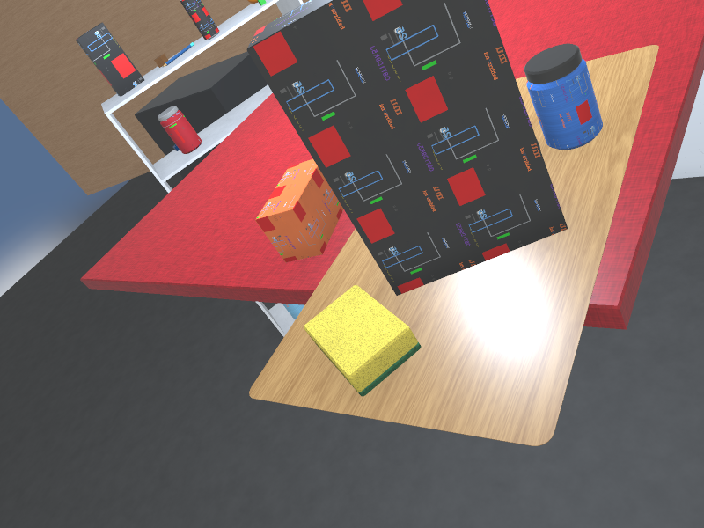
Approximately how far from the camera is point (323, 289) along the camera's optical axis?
69.6cm

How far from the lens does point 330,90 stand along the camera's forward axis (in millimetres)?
486

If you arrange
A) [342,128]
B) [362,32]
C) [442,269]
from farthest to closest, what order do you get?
[442,269] > [342,128] > [362,32]

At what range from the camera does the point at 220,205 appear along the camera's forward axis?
3.546 ft

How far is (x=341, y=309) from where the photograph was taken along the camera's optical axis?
1.958ft

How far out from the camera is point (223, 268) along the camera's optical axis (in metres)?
0.873

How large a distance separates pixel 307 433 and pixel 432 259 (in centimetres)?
128.7

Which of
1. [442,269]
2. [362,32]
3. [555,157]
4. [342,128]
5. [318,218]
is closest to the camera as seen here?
[362,32]

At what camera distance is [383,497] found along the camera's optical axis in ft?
4.764

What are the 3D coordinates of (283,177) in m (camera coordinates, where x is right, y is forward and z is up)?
(-0.097, 0.815, 0.123)

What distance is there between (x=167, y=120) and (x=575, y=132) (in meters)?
1.440

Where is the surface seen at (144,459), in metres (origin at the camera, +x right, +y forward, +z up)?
(-0.734, 2.030, -0.693)

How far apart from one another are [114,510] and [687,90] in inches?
78.44

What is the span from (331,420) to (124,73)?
1.220 m

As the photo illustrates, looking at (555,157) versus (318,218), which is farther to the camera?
(318,218)

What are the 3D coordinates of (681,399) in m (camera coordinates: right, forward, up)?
(0.733, 1.275, -0.300)

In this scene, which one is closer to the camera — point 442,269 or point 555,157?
point 442,269

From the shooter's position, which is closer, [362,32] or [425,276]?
[362,32]

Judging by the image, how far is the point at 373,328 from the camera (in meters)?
0.548

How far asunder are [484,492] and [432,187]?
1.023 meters

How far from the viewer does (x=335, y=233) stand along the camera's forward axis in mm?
787

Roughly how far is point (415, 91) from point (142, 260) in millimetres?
739

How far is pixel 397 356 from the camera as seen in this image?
531mm
